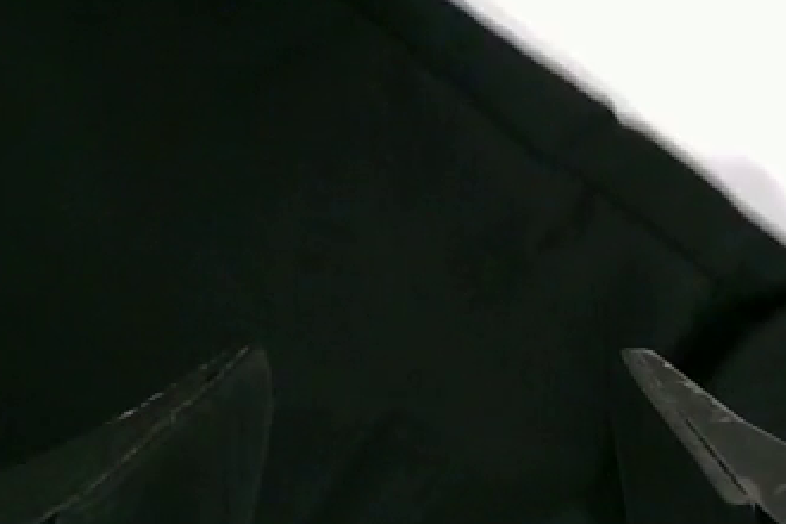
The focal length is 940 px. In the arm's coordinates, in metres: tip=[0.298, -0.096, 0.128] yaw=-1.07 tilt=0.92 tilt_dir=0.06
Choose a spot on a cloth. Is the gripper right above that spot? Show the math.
Cloth: at (89, 113)
Spot straight below the gripper: (270, 301)
Error right in the image ≈ -0.042 m
Error up in the image ≈ 0.047 m
Image right, in the arm's axes = (cos(yaw), sin(yaw)) = (cos(-1.07), sin(-1.07)) = (0.480, -0.877)
Image up, in the arm's axes = (-sin(yaw), cos(yaw)) = (0.877, 0.480)
Move = error right × image right + error up × image up = -0.042 × (0.480, -0.877) + 0.047 × (0.877, 0.480) = (0.021, 0.059) m
Target = tip + move = (0.298, -0.096) + (0.021, 0.059) = (0.319, -0.037) m
Distance to move = √(0.021² + 0.059²) = 0.063 m
Lined up (within 0.02 m)? 0.063 ≥ 0.02, so no
